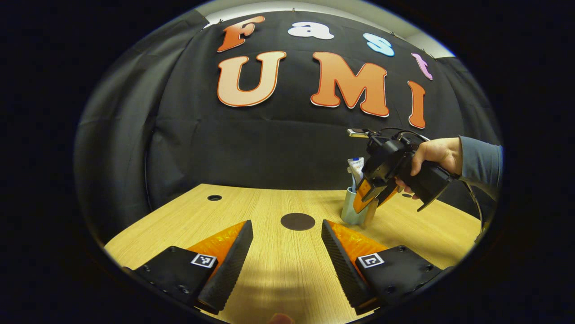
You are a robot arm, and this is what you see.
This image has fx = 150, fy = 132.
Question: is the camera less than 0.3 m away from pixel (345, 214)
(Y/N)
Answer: N

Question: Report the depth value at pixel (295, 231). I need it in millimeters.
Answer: 329 mm

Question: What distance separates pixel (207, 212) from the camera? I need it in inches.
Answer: 14.4 in

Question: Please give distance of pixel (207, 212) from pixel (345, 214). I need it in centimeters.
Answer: 41.2 cm

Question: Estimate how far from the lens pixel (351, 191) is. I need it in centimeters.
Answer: 40.7 cm

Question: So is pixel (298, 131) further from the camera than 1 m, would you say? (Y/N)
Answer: N

